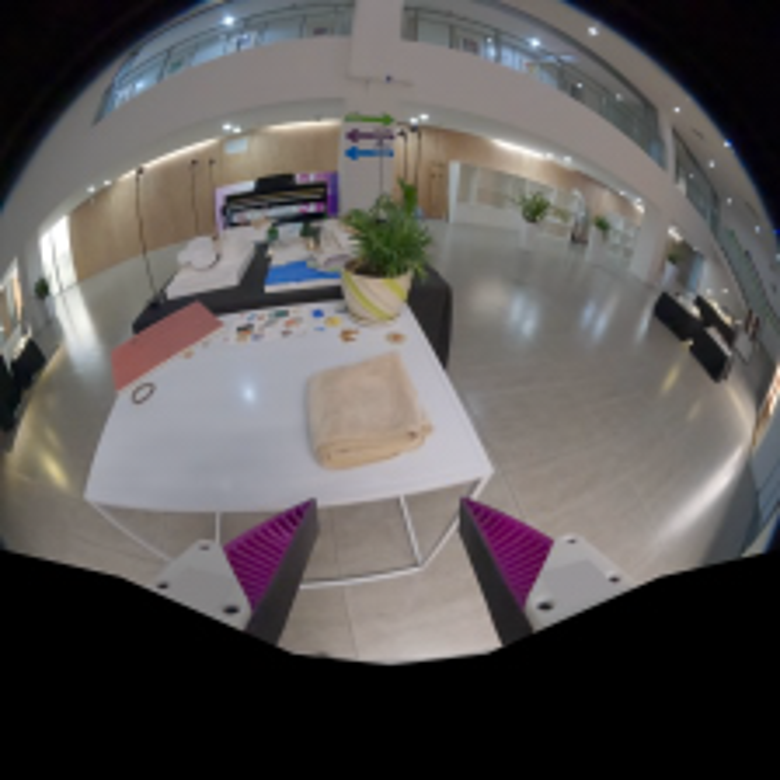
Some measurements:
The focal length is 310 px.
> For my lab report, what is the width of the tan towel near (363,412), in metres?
approximately 0.193 metres
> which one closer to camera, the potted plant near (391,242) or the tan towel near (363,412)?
the tan towel
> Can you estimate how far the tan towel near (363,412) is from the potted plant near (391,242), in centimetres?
approximately 38.8 centimetres
